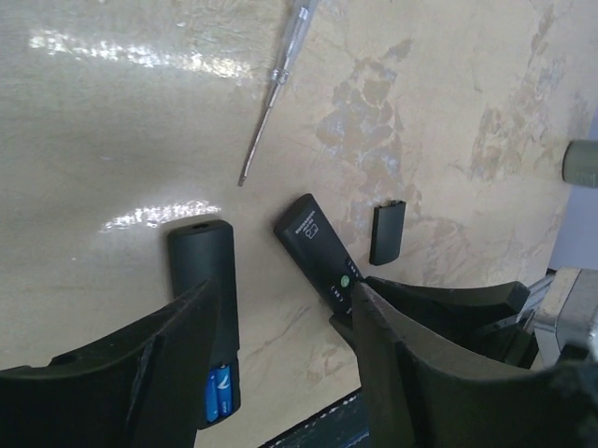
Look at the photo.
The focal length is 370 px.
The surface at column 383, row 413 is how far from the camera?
around 9.1 centimetres
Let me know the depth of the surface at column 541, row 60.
around 43.8 centimetres
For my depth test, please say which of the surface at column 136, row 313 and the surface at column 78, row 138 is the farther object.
the surface at column 136, row 313
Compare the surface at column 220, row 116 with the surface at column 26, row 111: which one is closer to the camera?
the surface at column 26, row 111
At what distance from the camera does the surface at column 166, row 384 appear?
around 8.6 centimetres
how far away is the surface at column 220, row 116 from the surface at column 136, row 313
around 12.3 centimetres
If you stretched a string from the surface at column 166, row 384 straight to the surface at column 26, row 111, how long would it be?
around 13.8 centimetres
